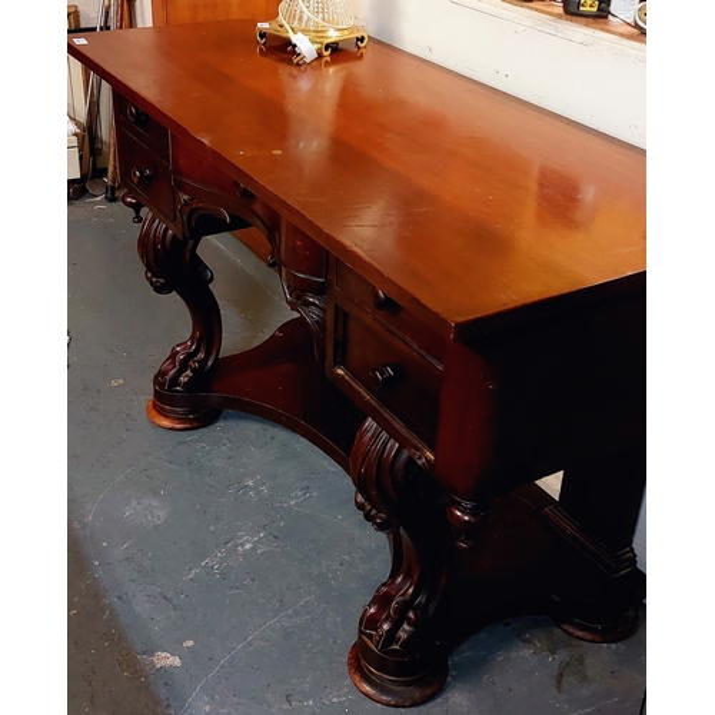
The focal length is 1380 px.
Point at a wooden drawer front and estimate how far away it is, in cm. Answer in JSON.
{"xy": [388, 373], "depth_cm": 216.6}
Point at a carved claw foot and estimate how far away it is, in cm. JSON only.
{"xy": [411, 579], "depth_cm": 250.7}
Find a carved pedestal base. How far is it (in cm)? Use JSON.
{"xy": [393, 684], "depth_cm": 253.7}
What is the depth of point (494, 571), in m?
2.690
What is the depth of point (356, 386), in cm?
228.3
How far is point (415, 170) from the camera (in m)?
2.280
